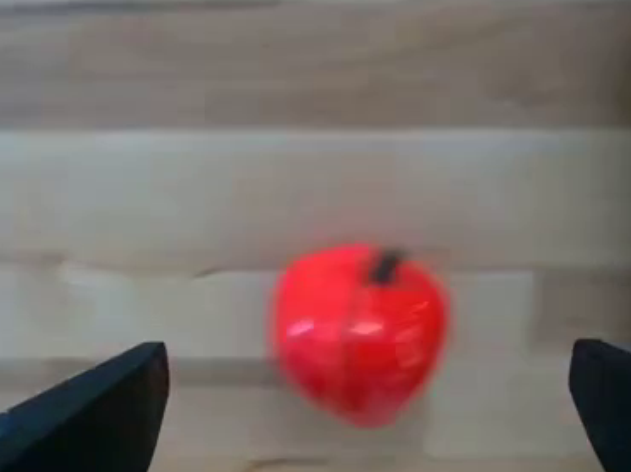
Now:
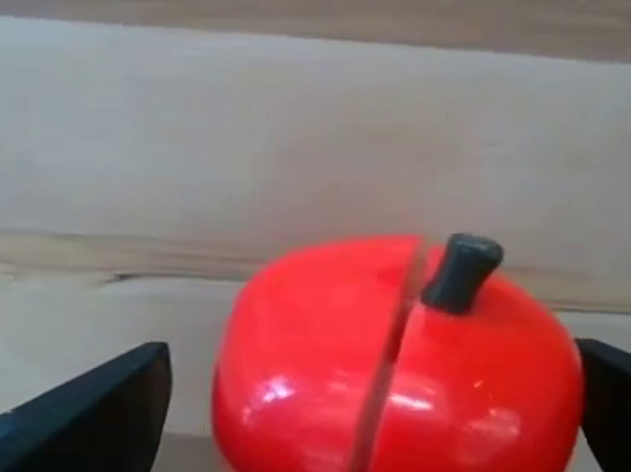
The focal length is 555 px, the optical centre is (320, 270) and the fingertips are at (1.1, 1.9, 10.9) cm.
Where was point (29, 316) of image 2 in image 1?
[154, 299]
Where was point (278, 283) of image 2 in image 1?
[296, 275]
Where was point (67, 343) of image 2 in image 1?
[178, 312]
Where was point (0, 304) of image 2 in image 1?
[136, 293]
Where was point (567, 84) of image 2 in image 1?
[453, 145]
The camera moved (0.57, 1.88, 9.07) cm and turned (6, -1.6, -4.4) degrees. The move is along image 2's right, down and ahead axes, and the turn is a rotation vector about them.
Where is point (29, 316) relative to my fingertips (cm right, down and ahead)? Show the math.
Same point in image 1: (154, 299)
Lens distortion: small
Without the rotation = (154, 299) rotated by (-6, 1.6, 4.4) degrees = (165, 345)
Shift in x = 165 - 29 = 136 px
Pixels from centre = 165 - 320 = -155 px
Depth = (focal length * move right - pixels from centre * move ahead) / shift = (555 * 0.57 - (-155) * 9.07) / 136 = (316.35 - (-1405.85)) / 136 = 1722.2 / 136 = 12.7 cm
Right of the camera = (x - centre x) * depth / focal length = (29 - 320) * 12.7 / 555 = -6.7 cm
Down from the camera = (y - centre y) * depth / focal length = (316 - 270) * 12.7 / 555 = 1.1 cm
Offset = (right, down, depth) - fingertips = (-6.7, 1.1, 12.7) - (1.1, 1.9, 10.9) = (-7.8, -0.8, 1.8) cm
Would closing now pinch that exact spot? no
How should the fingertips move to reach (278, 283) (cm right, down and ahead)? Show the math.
Same point in image 1: (296, 275)
Lens distortion: small
Without the rotation = (296, 275) rotated by (-6, 1.6, 4.4) degrees = (309, 332)
Shift in y = 332 - 283 = 49 px
Pixels from centre = 332 - 270 = 62 px
Depth = (focal length * move down - pixels from centre * move ahead) / shift = (555 * 1.88 - 62 * 9.07) / 49 = (1043.4 - 562.34) / 49 = 481.06 / 49 = 9.8 cm
Right of the camera = (x - centre x) * depth / focal length = (278 - 320) * 9.8 / 555 = -0.7 cm
Down from the camera = (y - centre y) * depth / focal length = (283 - 270) * 9.8 / 555 = 0.2 cm
Offset = (right, down, depth) - fingertips = (-0.7, 0.2, 9.8) - (1.1, 1.9, 10.9) = (-1.8, -1.7, -1.1) cm
Would closing now pinch that exact spot? no
